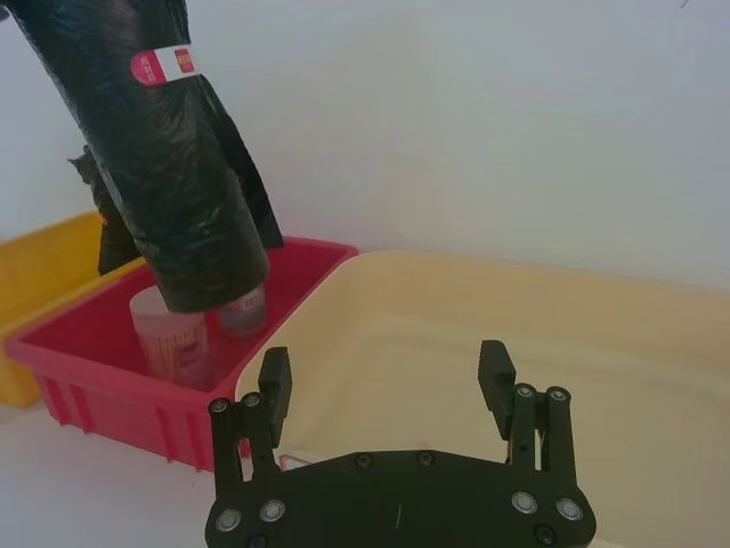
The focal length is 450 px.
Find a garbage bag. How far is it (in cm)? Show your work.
Location: (173, 160)
Edges: (97, 162), (216, 97)
Apparent size = √((216 - 97)² + (162 - 97)²) = 136 px
Physical size ≈ 4.9 cm
Depth = focal length × physical size / apparent size = 450 × 4.9 / 136 = 16.2 cm
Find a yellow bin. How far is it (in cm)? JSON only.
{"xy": [49, 263], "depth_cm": 49.9}
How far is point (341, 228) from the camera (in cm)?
46.4
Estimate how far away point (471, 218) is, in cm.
41.6
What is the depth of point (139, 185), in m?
0.162
